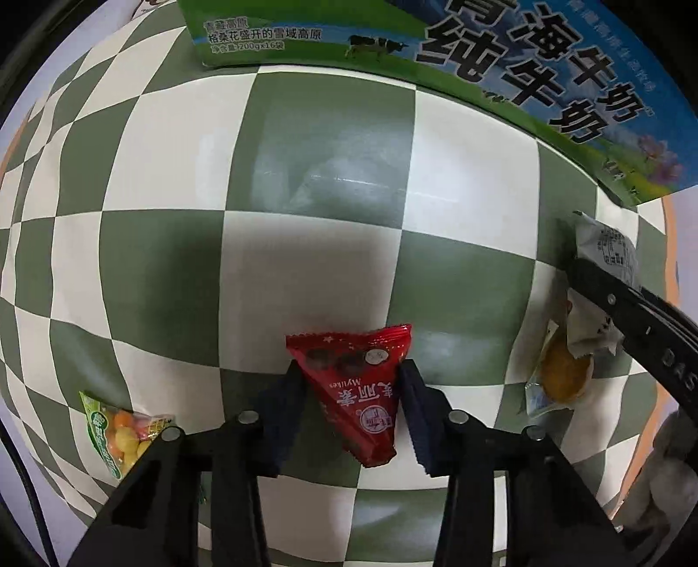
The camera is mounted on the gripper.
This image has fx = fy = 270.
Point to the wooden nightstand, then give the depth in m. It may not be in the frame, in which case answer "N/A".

N/A

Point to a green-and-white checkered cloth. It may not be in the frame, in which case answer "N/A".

332,144

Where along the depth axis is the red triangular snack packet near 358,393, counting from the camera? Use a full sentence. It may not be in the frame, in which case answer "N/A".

The red triangular snack packet near 358,393 has a depth from the camera of 0.096 m.

